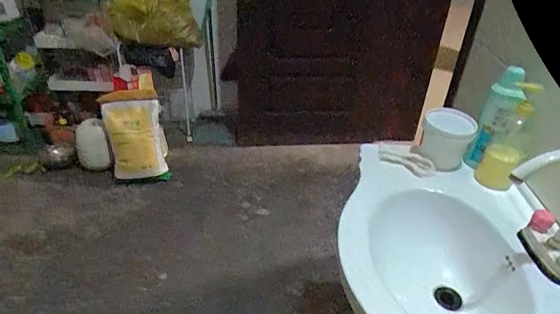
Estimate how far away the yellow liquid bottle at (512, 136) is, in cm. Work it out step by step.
Endpoints: (539, 84), (488, 188)
Physical size ≈ 26.9 cm
Size in the image = √((539 - 488)² + (188 - 84)²) = 116 px
Focal length ≈ 410 px
Depth = focal length × physical size / size in the image = 410 × 26.9 / 116 = 95.1 cm
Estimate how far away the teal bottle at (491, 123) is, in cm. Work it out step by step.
Endpoints: (525, 73), (463, 157)
Physical size ≈ 25.2 cm
Size in the image = √((525 - 463)² + (157 - 73)²) = 104 px
Depth = focal length × physical size / size in the image = 410 × 25.2 / 104 = 99.3 cm
